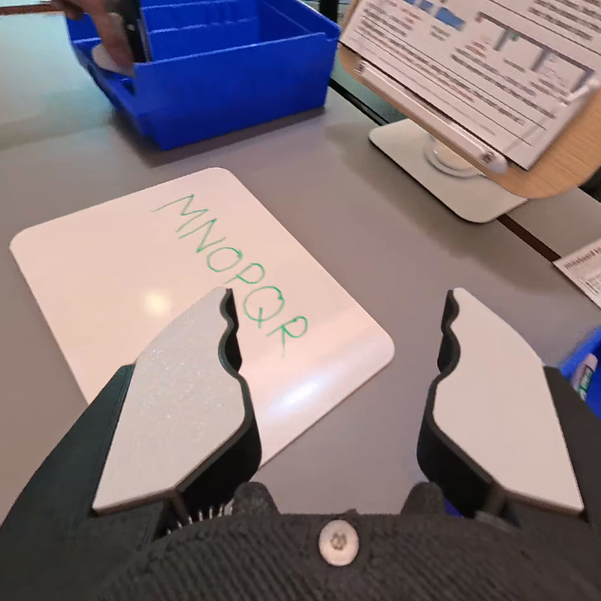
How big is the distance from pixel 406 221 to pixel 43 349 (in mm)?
379

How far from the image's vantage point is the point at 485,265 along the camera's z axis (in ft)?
1.216

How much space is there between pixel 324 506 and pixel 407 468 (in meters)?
0.069

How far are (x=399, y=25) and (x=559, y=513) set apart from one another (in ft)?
1.535

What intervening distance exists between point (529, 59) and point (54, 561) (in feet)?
1.398

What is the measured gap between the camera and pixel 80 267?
34.6 centimetres

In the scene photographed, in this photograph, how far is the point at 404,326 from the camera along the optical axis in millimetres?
321

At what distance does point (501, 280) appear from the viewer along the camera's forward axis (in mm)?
359

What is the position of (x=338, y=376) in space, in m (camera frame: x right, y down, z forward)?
(0.036, 0.066, 0.289)

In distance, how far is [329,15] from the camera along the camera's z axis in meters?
0.869

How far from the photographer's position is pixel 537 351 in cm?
30.9

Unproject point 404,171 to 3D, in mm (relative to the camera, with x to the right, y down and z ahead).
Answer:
(150, -180, 463)

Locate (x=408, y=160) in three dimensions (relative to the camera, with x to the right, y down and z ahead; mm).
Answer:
(158, -200, 472)

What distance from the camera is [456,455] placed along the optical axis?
0.063 meters

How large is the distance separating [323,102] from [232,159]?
19.8cm

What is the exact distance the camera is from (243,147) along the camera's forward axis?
1.545 ft

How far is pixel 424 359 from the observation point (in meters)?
0.302

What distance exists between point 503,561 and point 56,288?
37.9 centimetres
